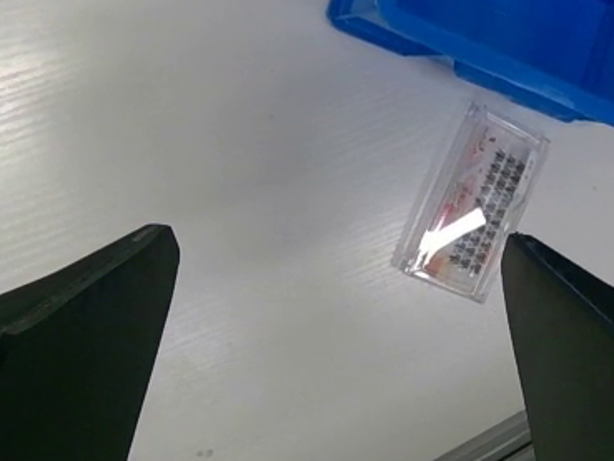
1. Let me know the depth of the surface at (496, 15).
38.8 cm.
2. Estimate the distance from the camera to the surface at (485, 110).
40.4 cm.
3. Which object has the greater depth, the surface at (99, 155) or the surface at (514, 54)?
The surface at (514, 54).
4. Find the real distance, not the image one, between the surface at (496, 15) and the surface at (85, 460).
35.9 cm.
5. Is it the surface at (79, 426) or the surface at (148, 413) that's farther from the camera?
The surface at (148, 413).
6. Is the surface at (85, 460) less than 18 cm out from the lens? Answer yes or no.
Yes.
